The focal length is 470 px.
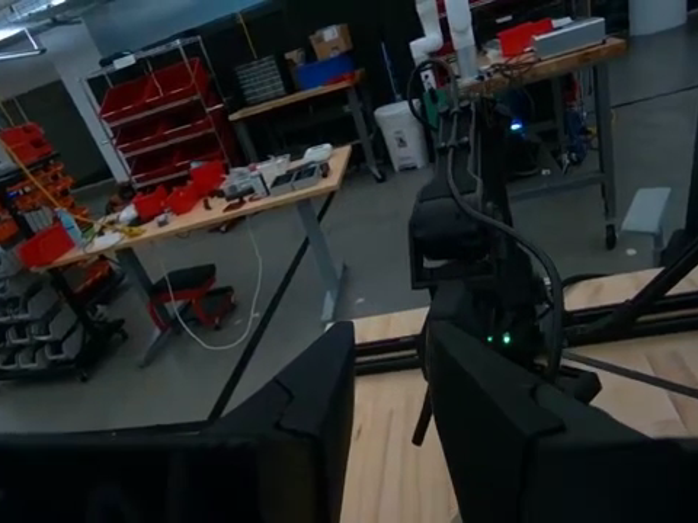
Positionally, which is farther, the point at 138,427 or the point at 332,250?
the point at 332,250

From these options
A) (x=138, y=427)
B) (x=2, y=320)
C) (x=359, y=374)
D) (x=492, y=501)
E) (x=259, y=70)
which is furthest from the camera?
(x=259, y=70)

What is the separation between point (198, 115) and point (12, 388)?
3050 millimetres

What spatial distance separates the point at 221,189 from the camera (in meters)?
2.793

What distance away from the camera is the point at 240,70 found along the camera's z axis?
4.689m

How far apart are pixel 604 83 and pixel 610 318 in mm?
1830

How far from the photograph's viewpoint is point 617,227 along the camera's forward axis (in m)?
2.571

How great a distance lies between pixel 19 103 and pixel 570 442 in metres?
6.754

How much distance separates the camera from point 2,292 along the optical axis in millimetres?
2806

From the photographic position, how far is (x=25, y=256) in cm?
270.7

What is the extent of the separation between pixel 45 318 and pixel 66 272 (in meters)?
0.459

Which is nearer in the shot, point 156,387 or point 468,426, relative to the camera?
point 468,426

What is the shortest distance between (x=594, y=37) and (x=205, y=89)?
12.628 ft

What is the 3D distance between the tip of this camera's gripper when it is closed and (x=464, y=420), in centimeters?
3.1

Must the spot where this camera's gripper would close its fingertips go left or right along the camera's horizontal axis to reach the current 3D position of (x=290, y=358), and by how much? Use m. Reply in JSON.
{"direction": "left", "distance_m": 0.329}

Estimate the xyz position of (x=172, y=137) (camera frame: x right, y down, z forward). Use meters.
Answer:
(-1.860, -1.309, 4.983)

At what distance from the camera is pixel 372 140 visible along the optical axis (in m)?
4.851

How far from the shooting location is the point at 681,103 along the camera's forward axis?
3849mm

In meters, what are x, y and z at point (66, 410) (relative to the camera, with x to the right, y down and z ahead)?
(-1.661, 0.876, 2.758)

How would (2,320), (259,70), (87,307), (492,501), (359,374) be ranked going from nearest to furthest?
(492,501), (359,374), (2,320), (87,307), (259,70)

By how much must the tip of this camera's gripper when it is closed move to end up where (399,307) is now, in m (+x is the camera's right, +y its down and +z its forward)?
(0.280, 0.246, 2.621)

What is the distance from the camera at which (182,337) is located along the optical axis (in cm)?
310.2

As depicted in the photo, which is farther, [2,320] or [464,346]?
[2,320]

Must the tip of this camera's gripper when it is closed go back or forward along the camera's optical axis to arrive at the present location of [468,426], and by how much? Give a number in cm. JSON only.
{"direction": "back", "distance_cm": 3.0}

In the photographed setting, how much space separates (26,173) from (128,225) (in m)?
0.829

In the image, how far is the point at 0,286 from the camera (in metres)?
2.799

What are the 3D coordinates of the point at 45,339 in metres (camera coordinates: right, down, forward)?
(-1.886, 0.485, 2.929)
